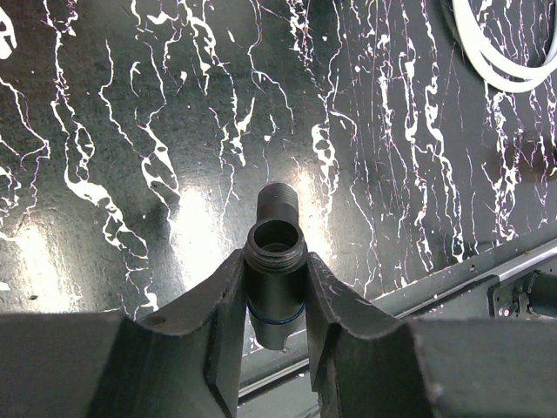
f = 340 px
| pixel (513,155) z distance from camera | 49.9 cm |
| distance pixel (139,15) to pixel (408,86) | 29.7 cm |
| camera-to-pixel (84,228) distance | 25.7 cm |
